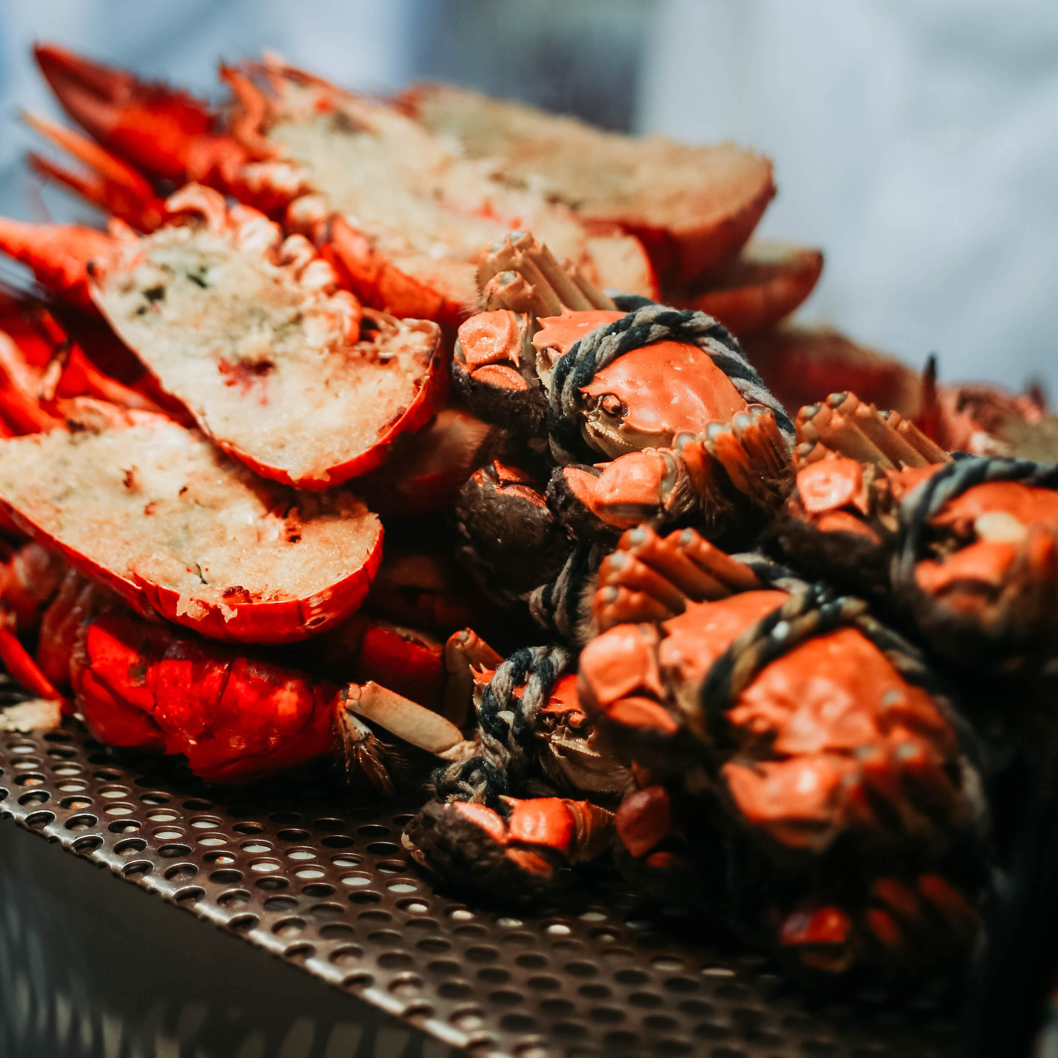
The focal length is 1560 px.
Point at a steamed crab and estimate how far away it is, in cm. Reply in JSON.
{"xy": [785, 758], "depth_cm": 26.7}
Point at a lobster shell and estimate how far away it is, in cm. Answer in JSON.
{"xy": [150, 587], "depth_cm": 34.2}
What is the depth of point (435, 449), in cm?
35.9
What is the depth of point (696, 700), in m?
0.272
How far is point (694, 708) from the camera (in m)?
0.273
